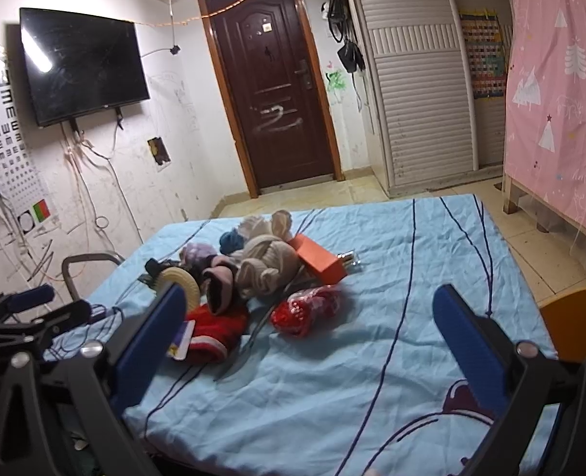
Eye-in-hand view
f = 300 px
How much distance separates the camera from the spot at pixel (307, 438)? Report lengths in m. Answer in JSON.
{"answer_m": 0.168}

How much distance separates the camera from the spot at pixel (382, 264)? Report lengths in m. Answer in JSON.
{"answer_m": 0.322}

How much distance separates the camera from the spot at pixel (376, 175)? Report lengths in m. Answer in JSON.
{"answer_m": 2.381}

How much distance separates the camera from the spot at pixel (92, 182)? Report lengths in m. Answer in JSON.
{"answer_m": 1.164}

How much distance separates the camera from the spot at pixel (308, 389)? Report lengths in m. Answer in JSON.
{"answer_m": 0.205}

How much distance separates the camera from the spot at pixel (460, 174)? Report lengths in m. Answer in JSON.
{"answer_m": 1.987}

